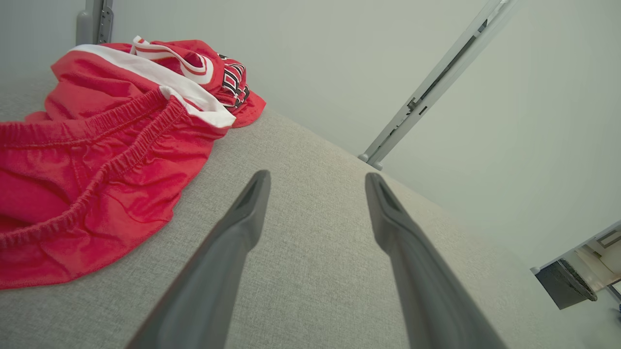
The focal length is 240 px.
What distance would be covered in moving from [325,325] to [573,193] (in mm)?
1224

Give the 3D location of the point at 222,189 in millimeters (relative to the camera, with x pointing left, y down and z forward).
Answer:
(96, 27, 253)

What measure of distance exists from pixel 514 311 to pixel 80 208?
586mm

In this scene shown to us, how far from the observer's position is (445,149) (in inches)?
34.29

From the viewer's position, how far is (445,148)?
0.87m

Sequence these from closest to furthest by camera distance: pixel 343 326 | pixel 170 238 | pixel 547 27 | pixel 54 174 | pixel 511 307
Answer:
pixel 54 174 → pixel 170 238 → pixel 343 326 → pixel 511 307 → pixel 547 27

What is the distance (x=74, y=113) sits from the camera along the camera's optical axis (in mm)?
177

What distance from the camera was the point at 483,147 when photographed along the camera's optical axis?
0.85 m

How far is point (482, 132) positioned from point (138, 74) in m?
0.97

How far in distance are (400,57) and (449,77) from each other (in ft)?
0.58

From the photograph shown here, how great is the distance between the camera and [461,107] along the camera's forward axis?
791mm

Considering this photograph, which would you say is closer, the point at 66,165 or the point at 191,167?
the point at 66,165

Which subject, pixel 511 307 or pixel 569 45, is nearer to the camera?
pixel 511 307

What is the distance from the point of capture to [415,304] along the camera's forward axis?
2.36 inches

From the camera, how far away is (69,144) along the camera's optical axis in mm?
155

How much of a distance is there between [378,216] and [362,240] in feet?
0.78

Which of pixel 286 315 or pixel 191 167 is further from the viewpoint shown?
pixel 191 167

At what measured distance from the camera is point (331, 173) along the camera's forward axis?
1.273ft

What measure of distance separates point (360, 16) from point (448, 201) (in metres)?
0.79

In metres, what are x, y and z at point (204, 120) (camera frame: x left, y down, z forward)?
(0.112, -0.046, 0.244)

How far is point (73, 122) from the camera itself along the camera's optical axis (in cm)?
15.6

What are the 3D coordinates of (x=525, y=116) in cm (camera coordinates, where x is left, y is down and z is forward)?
(-72.6, -16.2, 77.7)

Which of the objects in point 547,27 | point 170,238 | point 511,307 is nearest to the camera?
point 170,238
